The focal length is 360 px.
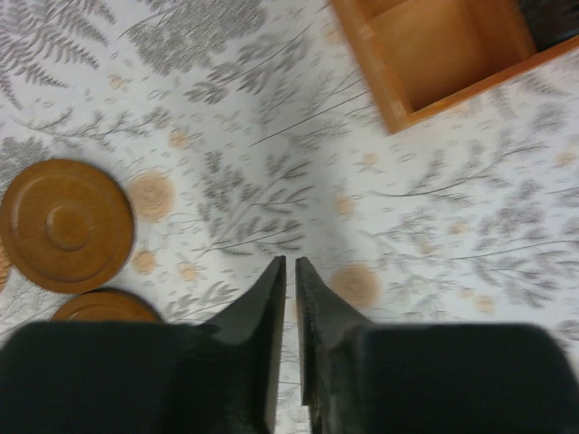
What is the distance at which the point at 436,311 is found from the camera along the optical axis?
29.0cm

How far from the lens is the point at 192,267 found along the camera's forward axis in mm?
293

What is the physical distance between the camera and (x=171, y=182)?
0.286 metres

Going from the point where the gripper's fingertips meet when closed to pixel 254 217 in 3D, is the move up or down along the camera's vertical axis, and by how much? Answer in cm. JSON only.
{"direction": "up", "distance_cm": 2.2}

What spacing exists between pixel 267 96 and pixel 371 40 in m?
0.089

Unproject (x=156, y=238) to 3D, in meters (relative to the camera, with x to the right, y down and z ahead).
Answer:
(-0.112, 0.014, 0.291)

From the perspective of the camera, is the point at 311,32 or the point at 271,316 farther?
the point at 311,32

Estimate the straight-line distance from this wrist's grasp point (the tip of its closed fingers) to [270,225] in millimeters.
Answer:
140

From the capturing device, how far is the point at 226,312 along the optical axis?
87mm

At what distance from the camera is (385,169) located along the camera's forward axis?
0.280 meters

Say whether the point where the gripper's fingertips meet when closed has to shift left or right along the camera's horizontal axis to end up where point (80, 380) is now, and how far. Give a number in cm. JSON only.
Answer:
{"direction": "left", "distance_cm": 1.8}

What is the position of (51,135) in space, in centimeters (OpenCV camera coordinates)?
(-19.7, -7.0, 28.5)

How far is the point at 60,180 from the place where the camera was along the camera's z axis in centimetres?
28.2

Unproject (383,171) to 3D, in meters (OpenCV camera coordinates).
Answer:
(0.071, -0.039, 0.280)

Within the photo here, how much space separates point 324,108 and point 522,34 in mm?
136

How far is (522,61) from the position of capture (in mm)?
227

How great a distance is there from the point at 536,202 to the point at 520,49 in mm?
120

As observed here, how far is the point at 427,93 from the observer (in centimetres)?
26.9

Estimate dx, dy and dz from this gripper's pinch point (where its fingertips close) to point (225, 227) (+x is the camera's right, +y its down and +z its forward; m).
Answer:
(-0.054, -0.013, 0.139)

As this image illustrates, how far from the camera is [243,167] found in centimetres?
28.3

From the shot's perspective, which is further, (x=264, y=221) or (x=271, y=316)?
(x=264, y=221)

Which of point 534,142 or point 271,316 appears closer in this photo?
point 271,316

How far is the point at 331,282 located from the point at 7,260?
270 mm

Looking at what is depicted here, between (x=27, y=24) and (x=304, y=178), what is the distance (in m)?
0.250

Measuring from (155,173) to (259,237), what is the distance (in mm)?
99
